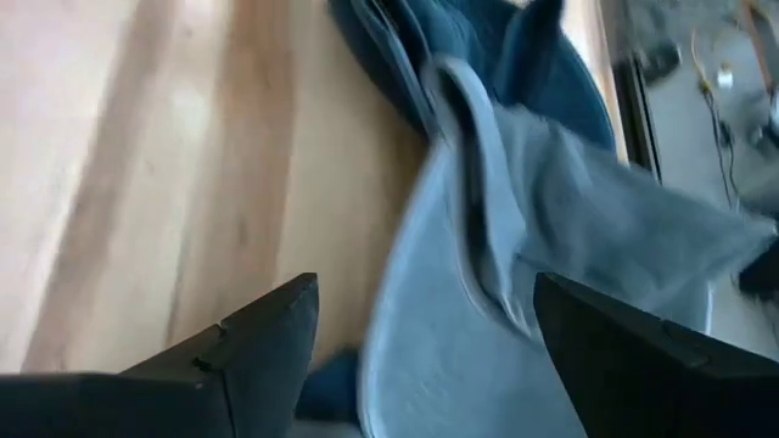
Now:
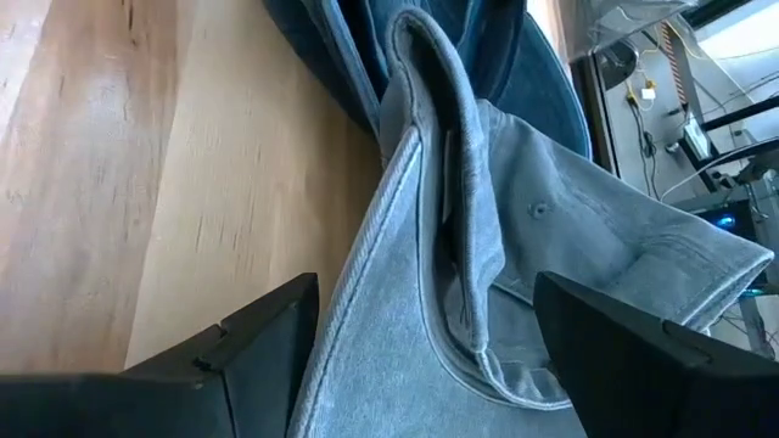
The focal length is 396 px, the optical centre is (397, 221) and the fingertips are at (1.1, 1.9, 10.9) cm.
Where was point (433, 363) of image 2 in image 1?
[467, 305]
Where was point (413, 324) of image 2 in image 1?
[451, 277]
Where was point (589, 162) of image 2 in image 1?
[620, 159]
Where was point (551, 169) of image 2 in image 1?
[581, 165]
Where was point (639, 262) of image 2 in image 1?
[653, 236]
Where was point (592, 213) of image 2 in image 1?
[611, 201]
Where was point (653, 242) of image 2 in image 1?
[666, 223]
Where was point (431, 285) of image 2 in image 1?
[465, 252]
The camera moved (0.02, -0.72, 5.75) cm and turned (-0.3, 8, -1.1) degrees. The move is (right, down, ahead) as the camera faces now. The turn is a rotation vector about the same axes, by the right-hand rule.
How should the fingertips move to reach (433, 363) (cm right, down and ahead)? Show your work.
Match in image 1: (467, 305)
Lens distortion: small
With the camera's turn undone = (467, 305) rotated by (0.3, -8, 1.1) degrees = (409, 302)
Parallax in y = 302 - 363 = -61 px
Pixels from centre = 302 - 221 = 81 px
Depth = (focal length × move down - pixels from centre × move ahead) / parallax = (396 × (-0.72) - 81 × 5.75) / (-61) = (-285.12 - 465.75) / (-61) = -750.87 / (-61) = 12.3 cm
Right of the camera = (x - centre x) × depth / focal length = (433 - 397) × 12.3 / 396 = 1.1 cm
Down from the camera = (y - centre y) × depth / focal length = (363 - 221) × 12.3 / 396 = 4.4 cm
Offset = (right, down, depth) - fingertips = (1.1, 4.4, 12.3) - (1.1, 1.9, 10.9) = (0.0, 2.5, 1.4) cm
Is that point where the fingertips would close? no
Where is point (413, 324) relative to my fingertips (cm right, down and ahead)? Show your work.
Match in image 1: (451, 277)
Lens distortion: small
With the camera's turn undone = (451, 277) rotated by (0.3, -8, 1.1) degrees = (394, 275)
Parallax in y = 275 - 324 = -49 px
Pixels from centre = 275 - 221 = 54 px
Depth = (focal length × move down - pixels from centre × move ahead) / parallax = (396 × (-0.72) - 54 × 5.75) / (-49) = (-285.12 - 310.5) / (-49) = -595.62 / (-49) = 12.2 cm
Right of the camera = (x - centre x) × depth / focal length = (413 - 397) × 12.2 / 396 = 0.5 cm
Down from the camera = (y - centre y) × depth / focal length = (324 - 221) × 12.2 / 396 = 3.2 cm
Offset = (right, down, depth) - fingertips = (0.5, 3.2, 12.2) - (1.1, 1.9, 10.9) = (-0.6, 1.3, 1.3) cm
Is that point where the fingertips would close? maybe
